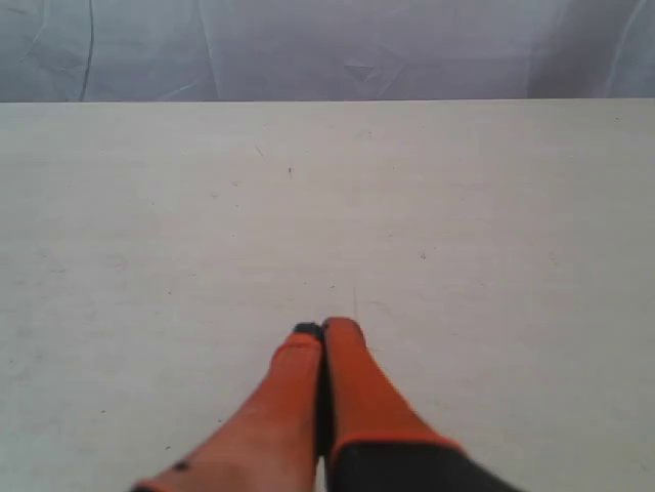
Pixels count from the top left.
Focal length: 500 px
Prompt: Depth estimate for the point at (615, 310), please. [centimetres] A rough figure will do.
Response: Depth: 35 centimetres.

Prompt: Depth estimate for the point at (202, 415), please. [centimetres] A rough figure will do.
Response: Depth: 30 centimetres.

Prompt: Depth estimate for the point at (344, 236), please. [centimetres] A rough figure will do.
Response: Depth: 43 centimetres.

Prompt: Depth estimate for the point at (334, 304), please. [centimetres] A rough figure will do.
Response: Depth: 37 centimetres.

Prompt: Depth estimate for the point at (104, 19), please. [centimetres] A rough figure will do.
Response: Depth: 71 centimetres.

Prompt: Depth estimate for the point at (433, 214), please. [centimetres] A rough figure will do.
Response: Depth: 45 centimetres.

